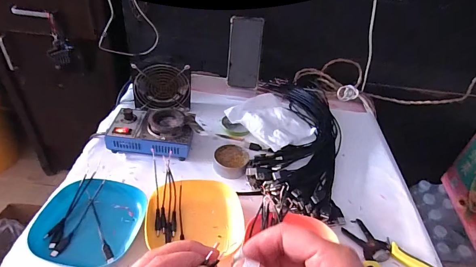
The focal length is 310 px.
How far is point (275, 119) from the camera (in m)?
0.66
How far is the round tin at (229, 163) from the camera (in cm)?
57.7
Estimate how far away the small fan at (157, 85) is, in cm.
67.7
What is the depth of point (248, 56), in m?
0.75
